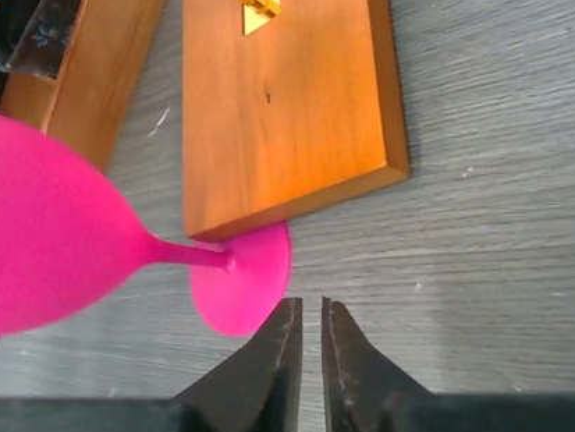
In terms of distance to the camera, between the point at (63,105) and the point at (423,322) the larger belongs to the point at (63,105).
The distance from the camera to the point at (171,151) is 34.3 cm.
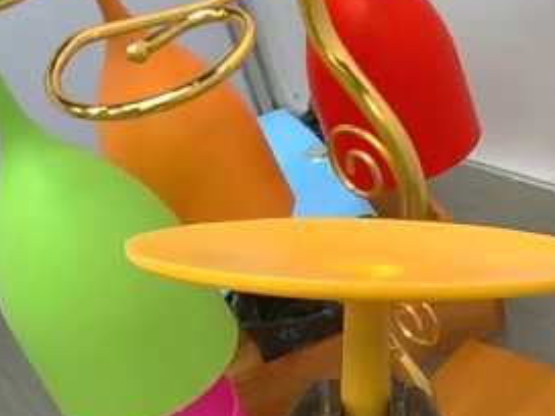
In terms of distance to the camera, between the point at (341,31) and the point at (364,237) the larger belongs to the point at (341,31).
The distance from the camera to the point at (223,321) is 33.2 cm.
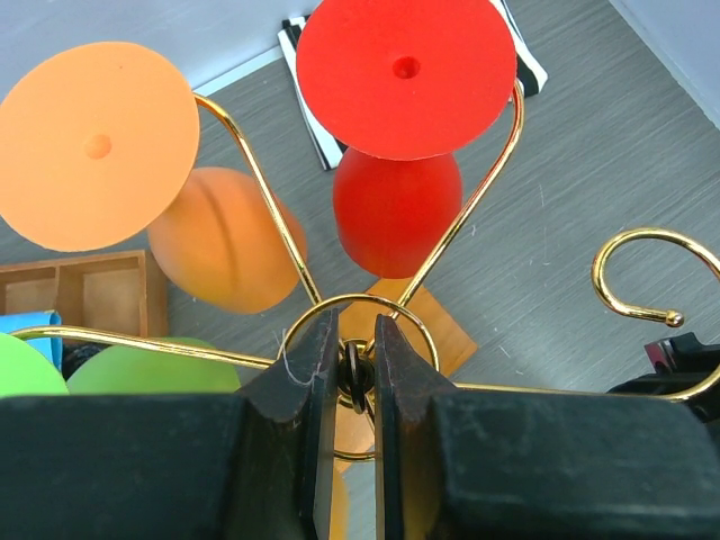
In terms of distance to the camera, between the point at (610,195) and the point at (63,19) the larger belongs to the point at (610,195).
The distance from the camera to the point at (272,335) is 46.9 cm.
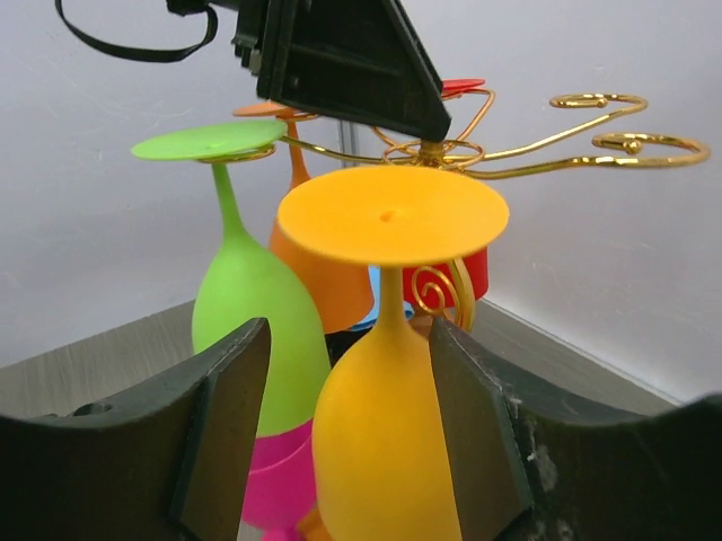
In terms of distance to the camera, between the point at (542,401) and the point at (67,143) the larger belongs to the point at (67,143).
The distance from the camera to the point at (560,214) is 55.6 cm.
